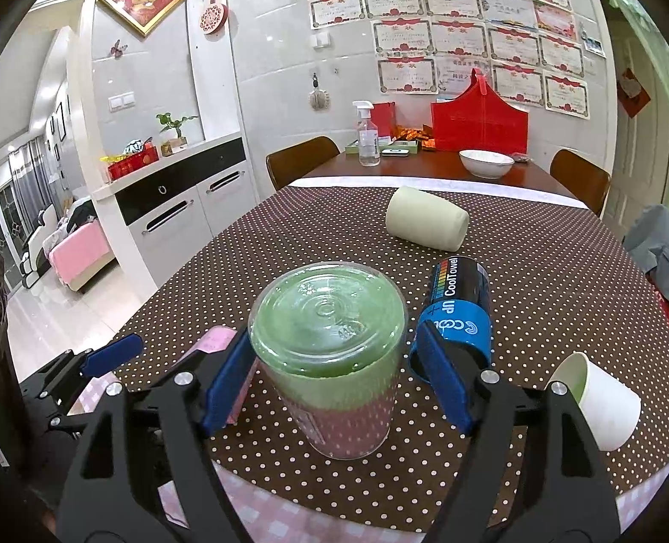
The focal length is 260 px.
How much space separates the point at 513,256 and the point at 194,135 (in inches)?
71.31

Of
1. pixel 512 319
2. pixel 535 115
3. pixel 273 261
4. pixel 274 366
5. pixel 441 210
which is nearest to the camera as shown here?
pixel 274 366

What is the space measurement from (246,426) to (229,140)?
151.9cm

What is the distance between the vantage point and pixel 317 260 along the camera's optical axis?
383mm

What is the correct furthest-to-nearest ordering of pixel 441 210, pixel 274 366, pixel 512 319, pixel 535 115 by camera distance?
1. pixel 535 115
2. pixel 441 210
3. pixel 512 319
4. pixel 274 366

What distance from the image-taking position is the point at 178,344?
0.270 m

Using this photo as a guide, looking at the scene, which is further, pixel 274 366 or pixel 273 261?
pixel 273 261

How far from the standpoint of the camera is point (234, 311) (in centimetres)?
31.3

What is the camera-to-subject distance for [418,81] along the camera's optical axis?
934 millimetres

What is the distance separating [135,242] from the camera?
87.4cm

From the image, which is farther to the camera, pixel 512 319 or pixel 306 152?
pixel 306 152

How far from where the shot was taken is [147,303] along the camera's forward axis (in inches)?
13.27

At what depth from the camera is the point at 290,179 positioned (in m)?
0.849

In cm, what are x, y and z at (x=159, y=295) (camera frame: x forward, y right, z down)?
(35.1, -27.7, 4.2)

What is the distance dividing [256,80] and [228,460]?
163.1 centimetres

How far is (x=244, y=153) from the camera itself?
1444 mm

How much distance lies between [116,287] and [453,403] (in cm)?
257.9

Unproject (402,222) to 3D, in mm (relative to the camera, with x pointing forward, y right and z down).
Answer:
(355, 95, -69)

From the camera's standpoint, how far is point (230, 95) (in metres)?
1.243

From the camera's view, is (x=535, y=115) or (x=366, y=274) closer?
(x=366, y=274)

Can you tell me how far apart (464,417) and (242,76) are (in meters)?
1.717

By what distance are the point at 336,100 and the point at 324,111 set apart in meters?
0.088

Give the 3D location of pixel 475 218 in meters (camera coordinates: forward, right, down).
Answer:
(0.430, 0.259, -0.095)
